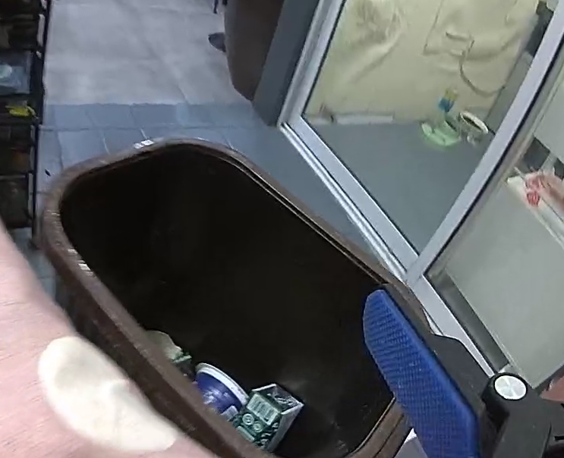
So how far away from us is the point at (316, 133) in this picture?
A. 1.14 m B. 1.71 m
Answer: B
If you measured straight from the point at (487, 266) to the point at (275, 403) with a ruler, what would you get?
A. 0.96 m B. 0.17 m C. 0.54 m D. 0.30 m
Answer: A
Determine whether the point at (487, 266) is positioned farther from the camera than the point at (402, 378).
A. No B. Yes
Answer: B
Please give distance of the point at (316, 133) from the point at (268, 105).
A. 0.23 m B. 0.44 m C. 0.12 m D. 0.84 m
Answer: A
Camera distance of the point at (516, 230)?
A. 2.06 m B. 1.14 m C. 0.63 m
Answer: B
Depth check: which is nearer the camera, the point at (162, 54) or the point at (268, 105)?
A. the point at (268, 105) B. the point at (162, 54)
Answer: A
